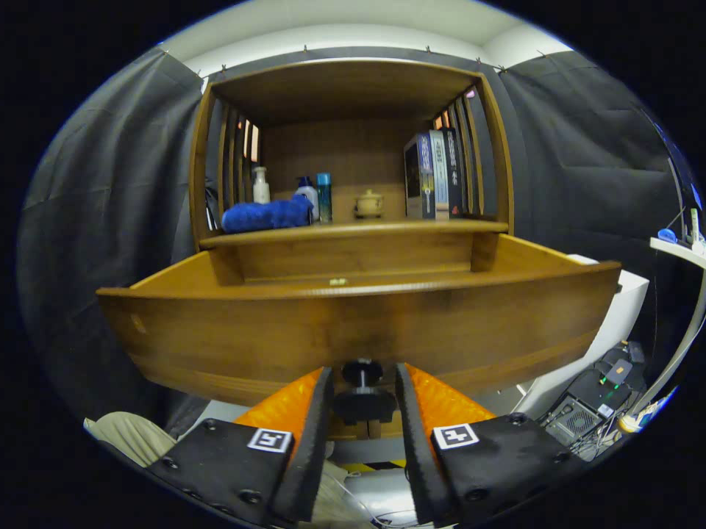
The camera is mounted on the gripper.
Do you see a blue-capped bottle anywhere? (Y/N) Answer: Y
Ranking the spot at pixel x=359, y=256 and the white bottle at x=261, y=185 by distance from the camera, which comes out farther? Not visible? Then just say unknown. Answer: Farther: the white bottle at x=261, y=185
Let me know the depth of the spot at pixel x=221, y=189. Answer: Its depth is about 40.7 cm.
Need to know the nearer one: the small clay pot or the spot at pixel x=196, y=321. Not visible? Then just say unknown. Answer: The spot at pixel x=196, y=321 is nearer the lens.
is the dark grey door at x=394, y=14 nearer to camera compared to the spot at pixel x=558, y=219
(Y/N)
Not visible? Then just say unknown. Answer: unknown
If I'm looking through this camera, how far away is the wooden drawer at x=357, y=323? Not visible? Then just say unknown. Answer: It's roughly 13.5 cm from the lens.
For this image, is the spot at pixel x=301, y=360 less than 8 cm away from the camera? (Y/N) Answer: N
